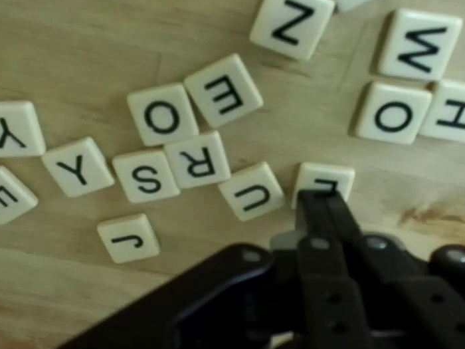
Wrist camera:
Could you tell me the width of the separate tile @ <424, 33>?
0.019 meters.
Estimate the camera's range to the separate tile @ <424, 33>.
0.136 meters.
